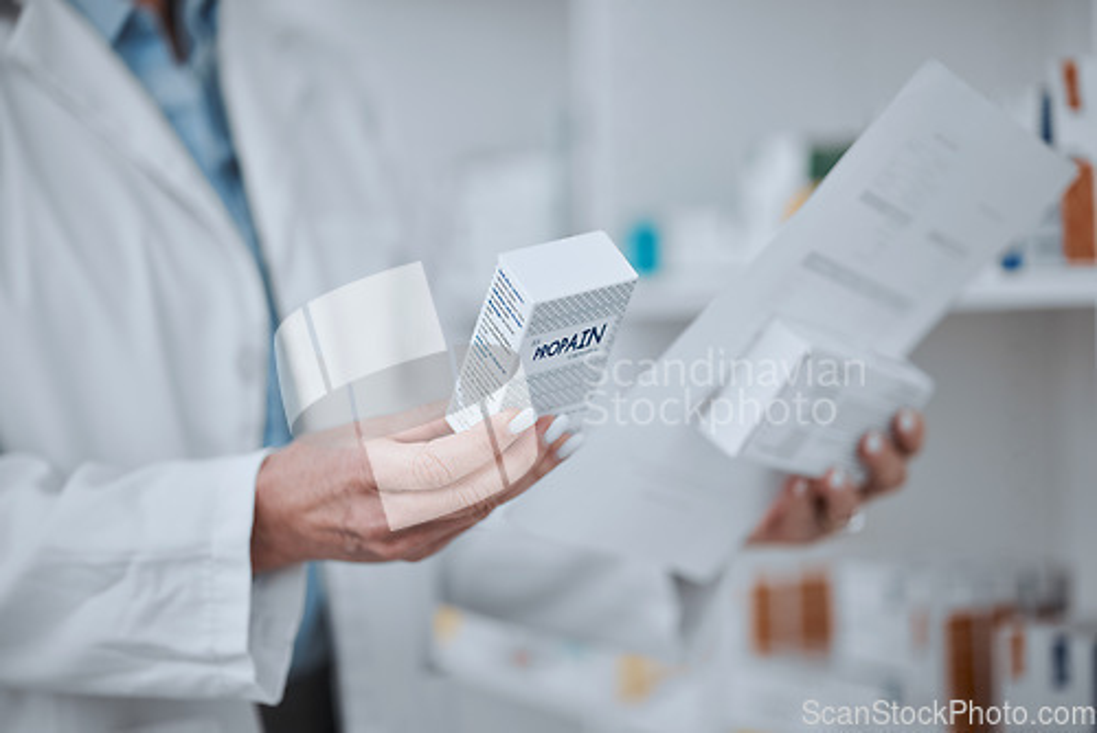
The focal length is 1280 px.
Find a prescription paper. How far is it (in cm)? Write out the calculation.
Pixel: (810, 277)
Edges: (582, 545), (1008, 119)
Size in pixels = √((1008 - 582)² + (545 - 119)²) = 602 px
Physical size ≈ 27.9 cm
Depth = focal length · physical size / size in pixels = 1280 · 27.9 / 602 = 59.3 cm
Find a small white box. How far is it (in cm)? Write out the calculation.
Pixel: (808, 400)
Edges: (700, 413), (931, 385)
Size in pixels = √((931 - 700)² + (413 - 385)²) = 233 px
Physical size ≈ 10.6 cm
Depth = focal length · physical size / size in pixels = 1280 · 10.6 / 233 = 58.2 cm
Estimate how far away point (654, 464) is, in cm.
61.3
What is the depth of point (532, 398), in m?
0.48
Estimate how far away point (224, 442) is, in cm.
67.2
